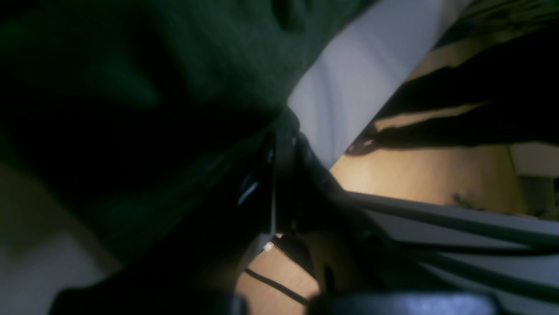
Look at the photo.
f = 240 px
Q1. Which one is more distant from the lens: the spot at pixel 345,142 or the fabric seen at 209,57?
1) the spot at pixel 345,142
2) the fabric seen at 209,57
A1. 1) the spot at pixel 345,142

Q2. Which one is more distant from the lens: the spot at pixel 327,129 or the spot at pixel 63,92?
1) the spot at pixel 63,92
2) the spot at pixel 327,129
A2. 2) the spot at pixel 327,129

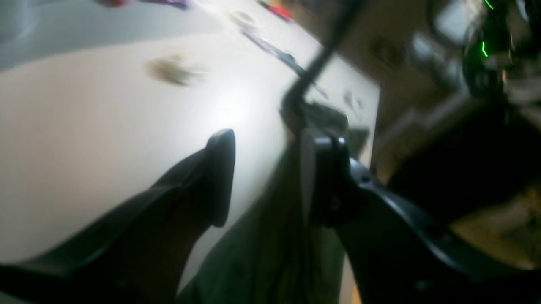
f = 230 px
Q3. Which one is more distant from the lens: the spot at pixel 102,98 or the spot at pixel 62,191?
1) the spot at pixel 62,191
2) the spot at pixel 102,98
A3. 2) the spot at pixel 102,98

Q4. Which one is more distant from the lens: the spot at pixel 138,88 or the spot at pixel 329,293?
1) the spot at pixel 329,293
2) the spot at pixel 138,88
A4. 2) the spot at pixel 138,88

